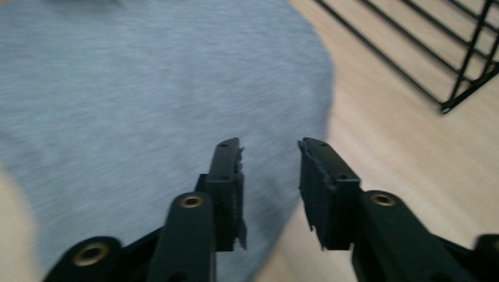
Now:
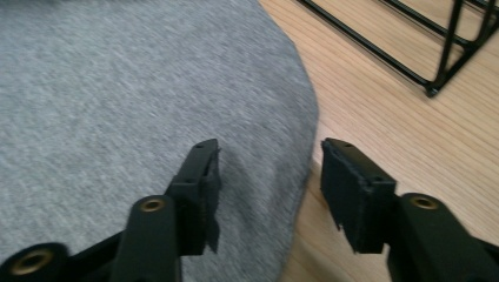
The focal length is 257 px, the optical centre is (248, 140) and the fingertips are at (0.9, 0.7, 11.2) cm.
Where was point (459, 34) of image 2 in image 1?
[467, 74]
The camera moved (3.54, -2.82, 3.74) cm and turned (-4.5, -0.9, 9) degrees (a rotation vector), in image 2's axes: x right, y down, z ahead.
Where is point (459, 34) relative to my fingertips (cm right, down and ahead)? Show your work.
In image 1: (467, 74)
Lens distortion: small
Without the rotation = (467, 74) rotated by (4.5, 0.9, -9) degrees = (465, 15)
Shift in y = 15 - 34 = -19 px
Pixels from centre = 15 - 140 = -125 px
Depth = (focal length × move down - pixels from centre × move ahead) / shift = (257 × (-2.82) - (-125) × 3.74) / (-19) = (-724.74 - (-467.5)) / (-19) = -257.24 / (-19) = 13.5 cm
Right of the camera ≈ 11.2 cm
Down from the camera ≈ -5.7 cm
From the fingertips = (right, down, depth) - fingertips = (11.2, -5.7, 13.5) - (0.9, 0.7, 11.2) = (10.3, -6.4, 2.3) cm
Would closing now pinch that exact spot? no
